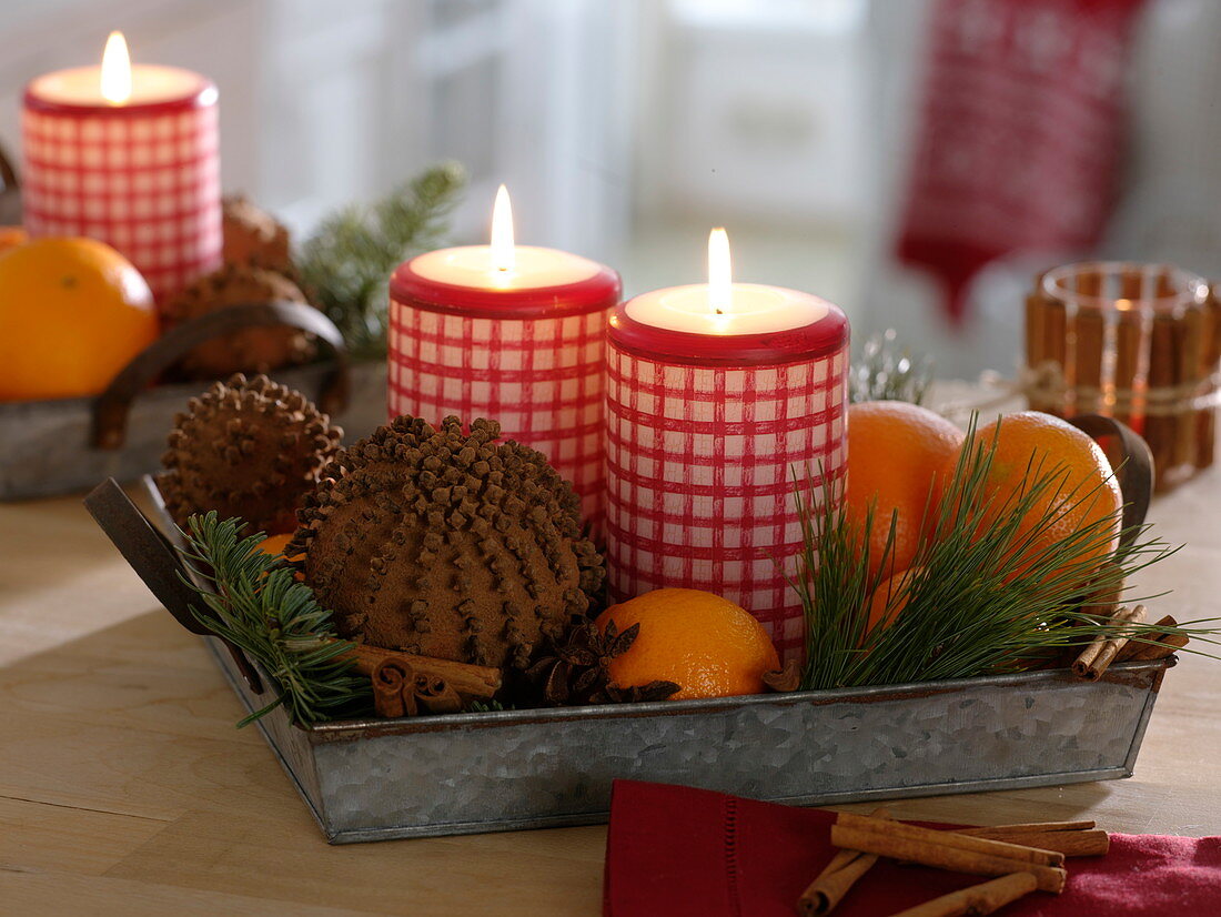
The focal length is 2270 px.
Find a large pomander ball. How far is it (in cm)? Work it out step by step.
Pixel: (448, 543)
Endpoints: (302, 512), (602, 577)
Apparent span = √((602 - 302)² + (577 - 512)²) = 307 px
Physical span ≈ 8.5 cm
Depth = focal length × physical span / apparent span = 2270 × 8.5 / 307 = 62.9 cm
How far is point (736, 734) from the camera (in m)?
0.62
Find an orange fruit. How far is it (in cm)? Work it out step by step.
Pixel: (692, 645)
Endpoints: (596, 623), (779, 662)
Apparent span = √((779 - 596)² + (662 - 623)²) = 187 px
Physical span ≈ 5.2 cm
Depth = focal length × physical span / apparent span = 2270 × 5.2 / 187 = 63.1 cm
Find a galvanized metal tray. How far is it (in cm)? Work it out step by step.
Pixel: (672, 735)
Endpoints: (246, 706), (1133, 757)
Apparent span = √((1133 - 246)² + (757 - 706)²) = 888 px
Physical span ≈ 24.5 cm
Depth = focal length × physical span / apparent span = 2270 × 24.5 / 888 = 62.6 cm
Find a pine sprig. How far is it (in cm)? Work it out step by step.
Pixel: (967, 583)
Endpoints: (803, 604), (1172, 550)
Apparent span = √((1172 - 803)² + (604 - 550)²) = 373 px
Physical span ≈ 10.6 cm
Depth = focal length × physical span / apparent span = 2270 × 10.6 / 373 = 64.5 cm
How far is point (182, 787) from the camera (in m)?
0.66
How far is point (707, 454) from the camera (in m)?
0.66
